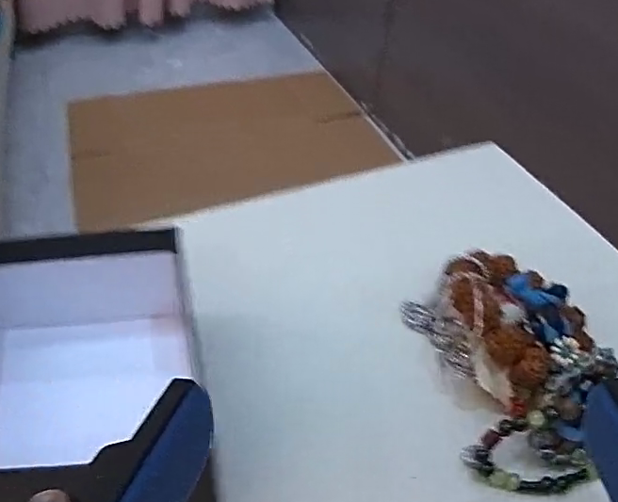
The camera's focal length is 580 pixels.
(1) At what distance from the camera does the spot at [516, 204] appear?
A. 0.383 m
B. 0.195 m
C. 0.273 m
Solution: A
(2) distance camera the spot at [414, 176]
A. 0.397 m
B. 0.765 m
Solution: A
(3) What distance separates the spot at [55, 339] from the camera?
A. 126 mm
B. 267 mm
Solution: B
